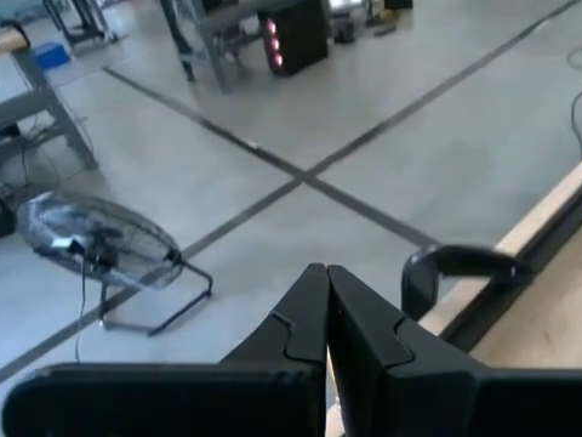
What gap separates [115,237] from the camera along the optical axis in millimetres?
1290

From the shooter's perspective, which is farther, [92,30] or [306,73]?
[92,30]

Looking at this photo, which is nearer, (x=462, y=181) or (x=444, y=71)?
(x=462, y=181)

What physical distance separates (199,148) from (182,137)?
256mm

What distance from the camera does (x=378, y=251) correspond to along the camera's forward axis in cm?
153.7

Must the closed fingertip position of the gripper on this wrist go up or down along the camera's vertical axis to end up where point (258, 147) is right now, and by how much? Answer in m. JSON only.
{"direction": "up", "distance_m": 0.443}

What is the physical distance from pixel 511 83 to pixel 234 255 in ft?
6.452

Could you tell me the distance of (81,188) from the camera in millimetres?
2391

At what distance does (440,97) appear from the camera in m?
2.403

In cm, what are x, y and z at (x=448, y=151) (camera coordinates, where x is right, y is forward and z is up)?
(78.1, 195.6, 33.5)

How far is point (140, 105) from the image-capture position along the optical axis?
129.52 inches

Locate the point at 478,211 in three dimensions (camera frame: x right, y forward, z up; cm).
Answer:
(76.3, 159.8, 2.7)

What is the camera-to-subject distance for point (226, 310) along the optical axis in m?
1.462

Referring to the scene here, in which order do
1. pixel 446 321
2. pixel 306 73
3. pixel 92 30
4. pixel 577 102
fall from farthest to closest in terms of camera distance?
pixel 92 30 > pixel 306 73 > pixel 577 102 > pixel 446 321

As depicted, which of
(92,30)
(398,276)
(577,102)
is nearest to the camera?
(398,276)

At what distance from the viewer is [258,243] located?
170.5 centimetres

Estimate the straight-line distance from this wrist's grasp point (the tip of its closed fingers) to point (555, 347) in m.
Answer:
0.269

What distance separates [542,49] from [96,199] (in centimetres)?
290.5

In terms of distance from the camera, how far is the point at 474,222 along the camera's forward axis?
1.561 meters

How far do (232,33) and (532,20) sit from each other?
241.6 cm

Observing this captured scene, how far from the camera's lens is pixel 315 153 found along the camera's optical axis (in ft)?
7.126

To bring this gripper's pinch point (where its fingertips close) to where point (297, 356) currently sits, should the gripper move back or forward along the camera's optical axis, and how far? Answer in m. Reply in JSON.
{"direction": "back", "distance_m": 0.050}

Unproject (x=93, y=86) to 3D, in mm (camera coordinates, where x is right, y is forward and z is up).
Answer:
(-2000, 3957, 1333)

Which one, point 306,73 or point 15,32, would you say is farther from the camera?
point 306,73

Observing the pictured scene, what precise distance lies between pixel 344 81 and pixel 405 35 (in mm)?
939

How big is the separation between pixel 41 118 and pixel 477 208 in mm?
2729

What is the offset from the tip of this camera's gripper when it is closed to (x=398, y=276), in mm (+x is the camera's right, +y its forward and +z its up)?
(380, 1320, -190)
